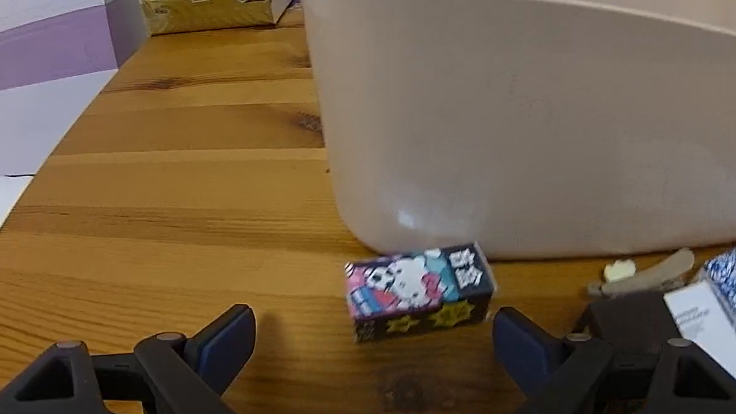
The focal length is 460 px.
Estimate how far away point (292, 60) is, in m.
0.332
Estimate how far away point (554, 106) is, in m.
0.123
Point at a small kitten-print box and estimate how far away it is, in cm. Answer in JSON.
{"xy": [419, 291], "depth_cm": 15.6}
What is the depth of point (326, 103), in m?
0.147
